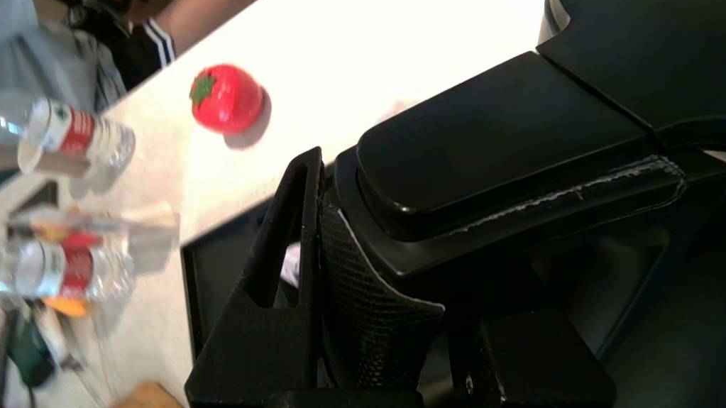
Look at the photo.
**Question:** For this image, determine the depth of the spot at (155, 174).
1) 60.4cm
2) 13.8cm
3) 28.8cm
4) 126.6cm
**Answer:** 1

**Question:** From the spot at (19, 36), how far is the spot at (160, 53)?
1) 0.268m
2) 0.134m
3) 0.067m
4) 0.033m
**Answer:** 1

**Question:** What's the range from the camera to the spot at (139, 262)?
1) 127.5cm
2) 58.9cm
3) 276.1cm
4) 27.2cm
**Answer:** 2

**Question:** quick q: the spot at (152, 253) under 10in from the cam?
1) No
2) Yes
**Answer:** 1

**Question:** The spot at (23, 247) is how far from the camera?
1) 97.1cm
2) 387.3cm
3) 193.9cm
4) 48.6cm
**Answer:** 4

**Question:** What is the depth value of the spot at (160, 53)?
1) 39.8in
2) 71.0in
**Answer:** 1

